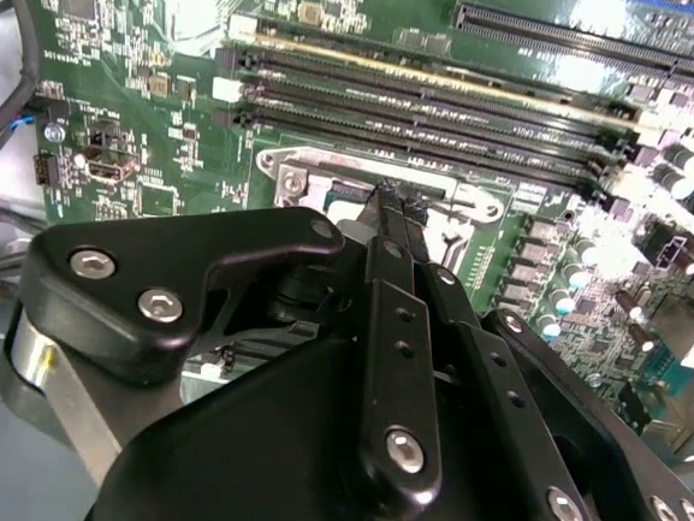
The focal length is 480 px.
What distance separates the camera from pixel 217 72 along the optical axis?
0.163 meters

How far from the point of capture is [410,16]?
0.163 metres

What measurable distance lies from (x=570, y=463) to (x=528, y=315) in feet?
0.440

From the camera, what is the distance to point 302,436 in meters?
0.067

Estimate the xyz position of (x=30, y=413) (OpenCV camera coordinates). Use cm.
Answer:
(-5.3, 2.6, 8.1)

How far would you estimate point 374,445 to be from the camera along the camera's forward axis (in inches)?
2.40

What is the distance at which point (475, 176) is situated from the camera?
0.189 meters

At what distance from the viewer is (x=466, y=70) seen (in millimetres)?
170

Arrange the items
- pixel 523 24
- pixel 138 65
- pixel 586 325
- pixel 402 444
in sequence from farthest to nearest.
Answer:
pixel 586 325, pixel 138 65, pixel 523 24, pixel 402 444

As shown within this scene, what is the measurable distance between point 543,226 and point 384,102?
3.19 inches

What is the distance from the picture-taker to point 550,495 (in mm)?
65

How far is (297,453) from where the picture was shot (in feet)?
0.212

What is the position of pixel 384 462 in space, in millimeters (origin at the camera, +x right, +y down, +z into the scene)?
(5, 25, 60)

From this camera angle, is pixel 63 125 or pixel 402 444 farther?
pixel 63 125

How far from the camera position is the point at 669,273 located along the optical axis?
206mm

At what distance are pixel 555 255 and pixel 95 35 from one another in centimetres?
20.2

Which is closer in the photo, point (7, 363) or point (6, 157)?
point (7, 363)

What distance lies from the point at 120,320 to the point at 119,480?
22 millimetres

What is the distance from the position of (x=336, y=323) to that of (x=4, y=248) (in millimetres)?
225

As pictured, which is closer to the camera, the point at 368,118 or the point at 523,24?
the point at 523,24

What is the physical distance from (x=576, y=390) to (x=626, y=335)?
14.8cm

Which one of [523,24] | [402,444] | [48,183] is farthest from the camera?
[48,183]

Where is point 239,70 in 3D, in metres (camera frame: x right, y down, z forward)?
(-0.037, -0.066, 0.164)
